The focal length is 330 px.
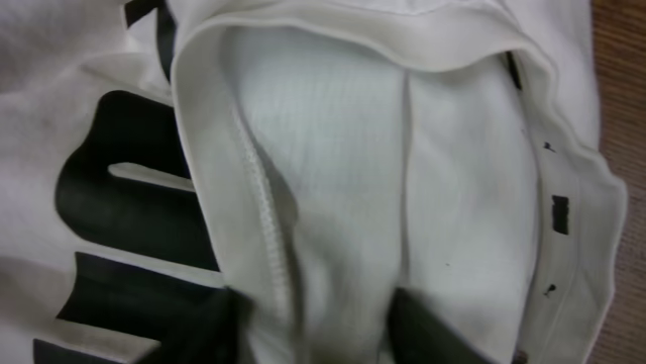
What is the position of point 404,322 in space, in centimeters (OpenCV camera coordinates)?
(2.0, 3.3, 7.7)

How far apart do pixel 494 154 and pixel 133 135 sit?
10.0 centimetres

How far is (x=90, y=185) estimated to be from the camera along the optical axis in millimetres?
91

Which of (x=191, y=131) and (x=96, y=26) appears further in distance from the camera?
(x=96, y=26)

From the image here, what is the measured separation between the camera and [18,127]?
0.305 feet

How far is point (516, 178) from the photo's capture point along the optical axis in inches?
3.30

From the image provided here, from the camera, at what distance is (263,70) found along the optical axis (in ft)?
0.281

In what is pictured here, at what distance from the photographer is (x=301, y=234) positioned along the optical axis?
84 mm

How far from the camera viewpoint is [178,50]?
8.1 centimetres

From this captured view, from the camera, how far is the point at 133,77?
0.330ft

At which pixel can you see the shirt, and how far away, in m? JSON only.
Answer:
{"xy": [424, 152], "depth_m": 0.085}

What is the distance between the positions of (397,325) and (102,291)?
0.272 feet

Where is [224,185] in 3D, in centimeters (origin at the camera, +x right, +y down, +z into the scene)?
(-2.5, 0.1, 8.5)

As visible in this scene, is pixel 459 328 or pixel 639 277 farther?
pixel 639 277

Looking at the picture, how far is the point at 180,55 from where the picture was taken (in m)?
0.082

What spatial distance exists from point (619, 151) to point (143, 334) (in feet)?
0.560

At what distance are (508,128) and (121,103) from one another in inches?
4.33
